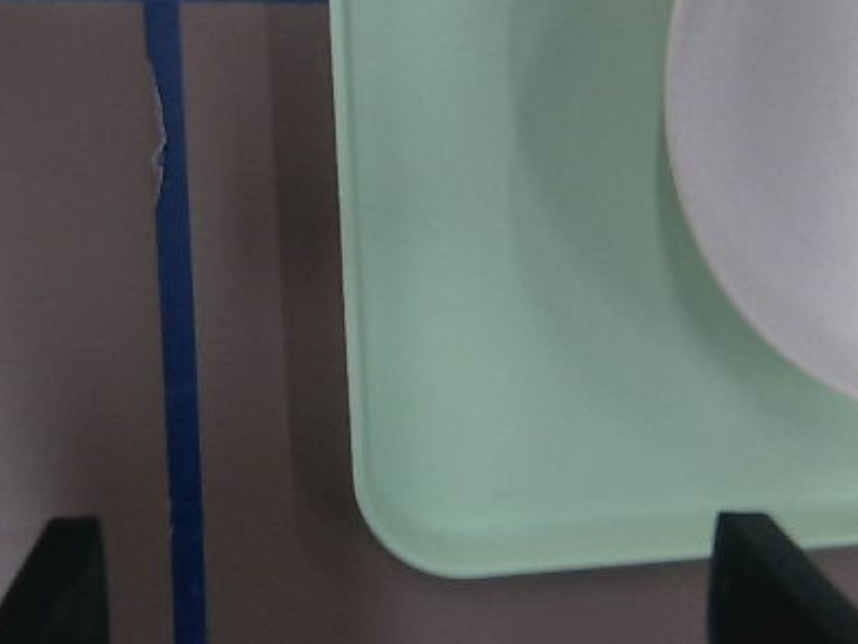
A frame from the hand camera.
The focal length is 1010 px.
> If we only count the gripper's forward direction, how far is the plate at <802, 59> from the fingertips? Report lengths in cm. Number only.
15.5
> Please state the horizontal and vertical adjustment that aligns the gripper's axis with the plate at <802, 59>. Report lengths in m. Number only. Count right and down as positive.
+0.121, -0.077
